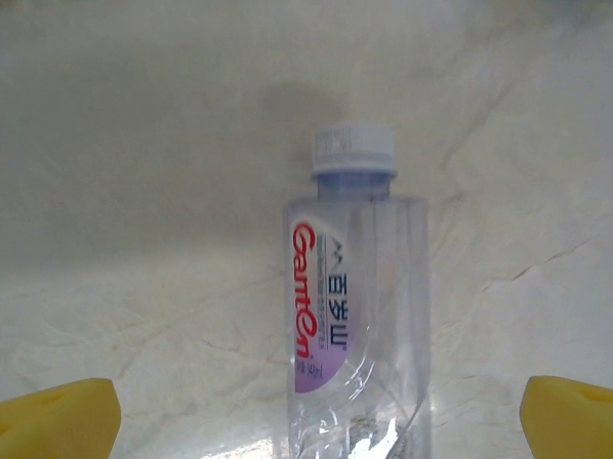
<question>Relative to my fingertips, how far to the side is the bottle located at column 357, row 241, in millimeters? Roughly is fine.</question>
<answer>right: 13</answer>
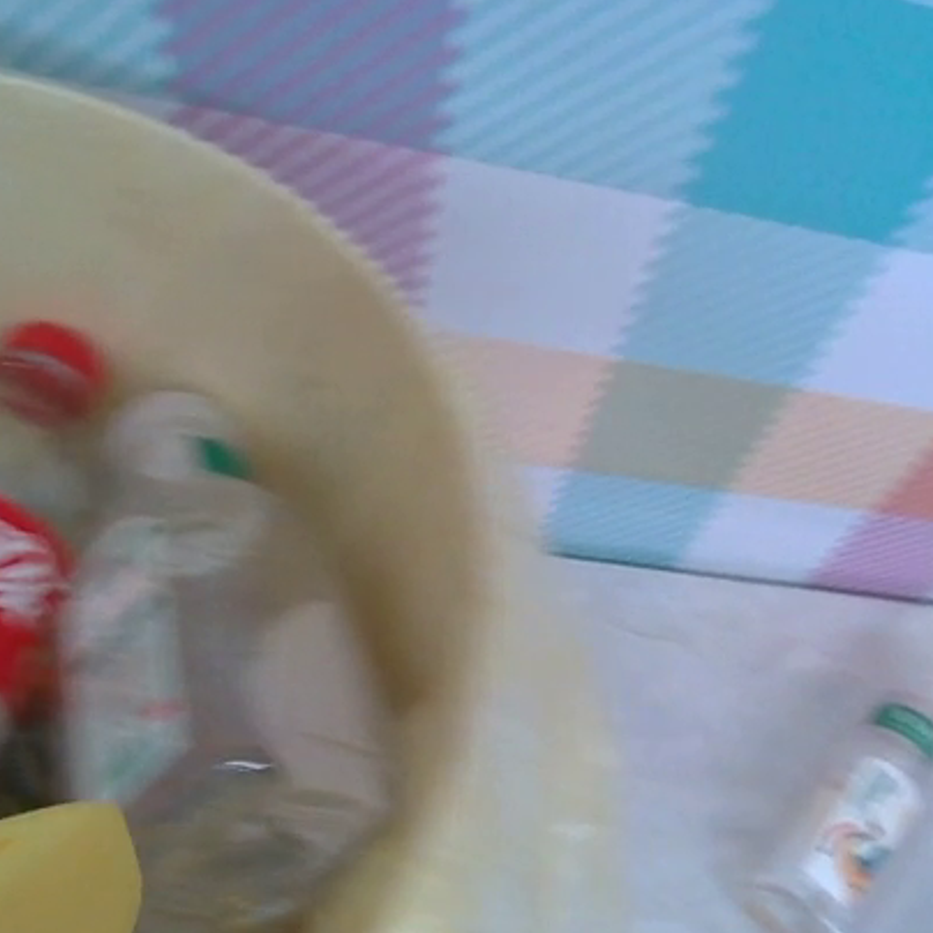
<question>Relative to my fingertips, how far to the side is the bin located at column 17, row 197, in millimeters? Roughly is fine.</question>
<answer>left: 150</answer>
